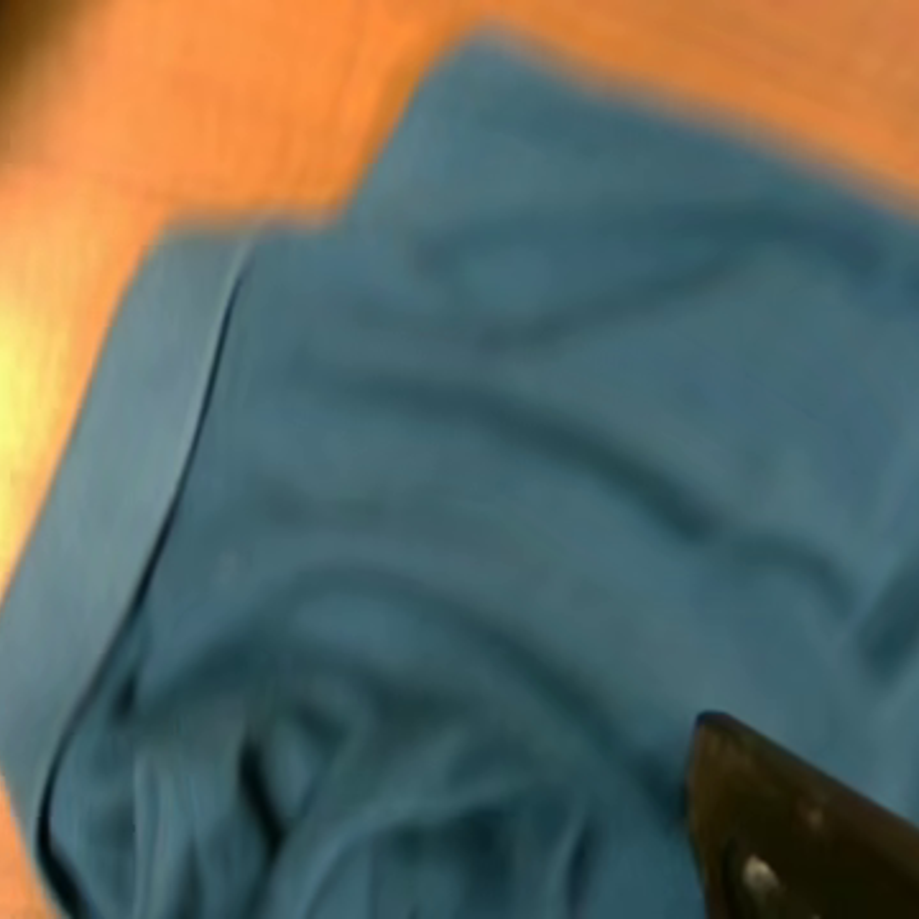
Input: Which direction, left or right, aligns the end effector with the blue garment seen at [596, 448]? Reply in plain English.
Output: Relative to the end effector, the blue garment seen at [596, 448] falls on the right.
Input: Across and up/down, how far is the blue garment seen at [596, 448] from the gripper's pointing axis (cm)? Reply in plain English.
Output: To line the gripper up with the blue garment seen at [596, 448] in its own frame, it should move 8.4 cm right and 4.4 cm down.
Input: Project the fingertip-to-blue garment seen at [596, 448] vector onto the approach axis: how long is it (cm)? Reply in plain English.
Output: The forward offset of the blue garment seen at [596, 448] from the gripper's fingertips along the approach axis is 17.5 cm.
